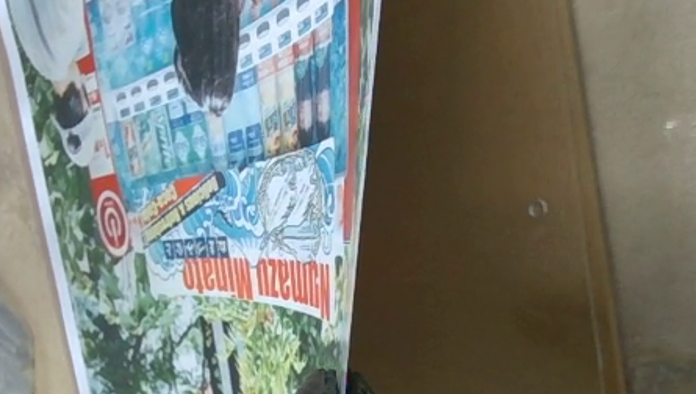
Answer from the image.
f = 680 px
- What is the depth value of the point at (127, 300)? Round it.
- 29 centimetres
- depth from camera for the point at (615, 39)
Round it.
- 14 centimetres
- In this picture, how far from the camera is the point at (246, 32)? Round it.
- 21 centimetres
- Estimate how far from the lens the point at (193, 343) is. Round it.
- 26 centimetres
